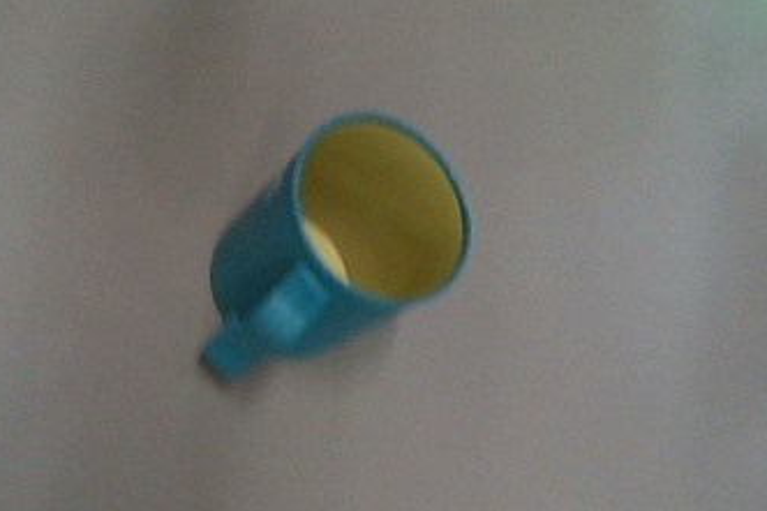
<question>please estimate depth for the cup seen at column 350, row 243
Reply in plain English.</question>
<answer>Roughly 41.3 cm from the viewpoint.</answer>
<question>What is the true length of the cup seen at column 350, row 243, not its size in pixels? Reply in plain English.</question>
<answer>About 11.9 cm.</answer>
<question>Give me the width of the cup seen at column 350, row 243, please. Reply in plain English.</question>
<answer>Just about 7.2 cm.</answer>
